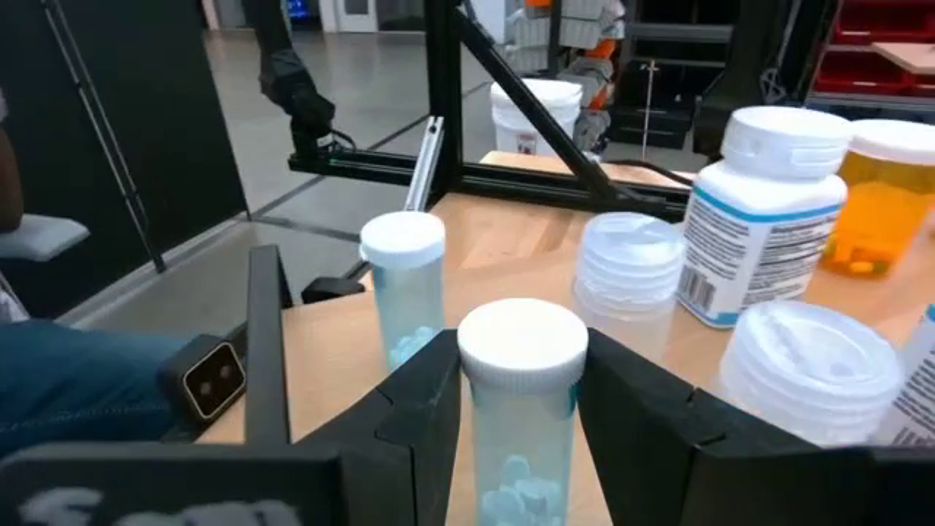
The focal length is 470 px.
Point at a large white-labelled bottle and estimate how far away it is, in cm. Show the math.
Pixel: (760, 205)
Edges: (730, 327), (793, 107)
Apparent span = √((793 − 730)² + (327 − 107)²) = 229 px
True span ≈ 8.8 cm
Distance from the camera = focal length × true span / apparent span = 470 × 8.8 / 229 = 18.1 cm
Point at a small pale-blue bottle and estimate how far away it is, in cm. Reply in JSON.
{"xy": [522, 395], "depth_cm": 8.6}
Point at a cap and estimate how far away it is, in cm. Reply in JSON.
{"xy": [523, 342], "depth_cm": 8.9}
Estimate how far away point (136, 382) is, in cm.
68.2
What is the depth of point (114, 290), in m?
1.872
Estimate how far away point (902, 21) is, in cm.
308.7
